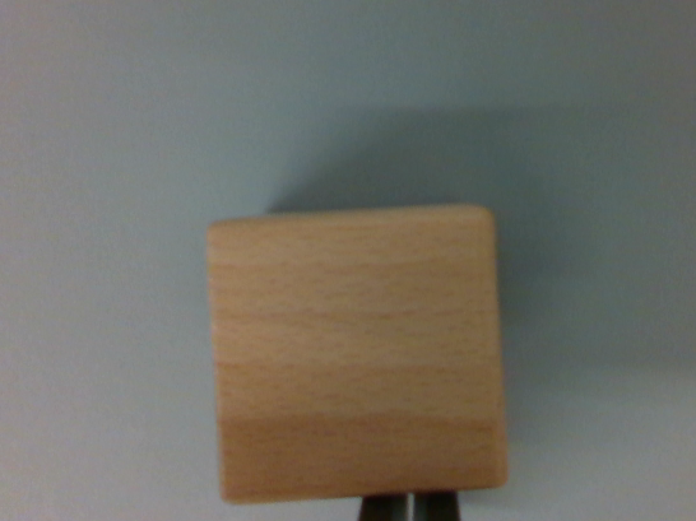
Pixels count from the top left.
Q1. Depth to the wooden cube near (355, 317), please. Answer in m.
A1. Around 0.117 metres.

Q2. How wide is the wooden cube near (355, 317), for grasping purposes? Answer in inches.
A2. Looks like 1.7 inches.

